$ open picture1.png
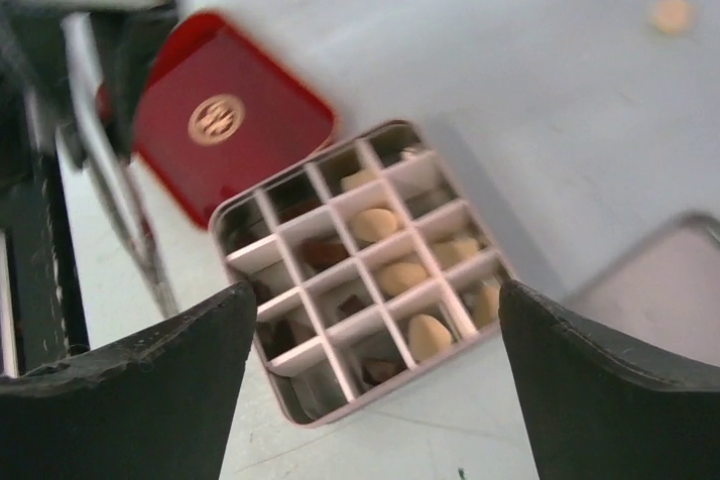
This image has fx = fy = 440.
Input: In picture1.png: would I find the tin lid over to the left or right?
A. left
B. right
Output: A
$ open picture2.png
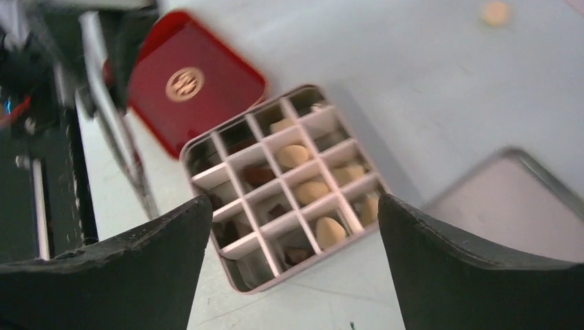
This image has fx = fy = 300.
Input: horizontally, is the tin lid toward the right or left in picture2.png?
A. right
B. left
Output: B
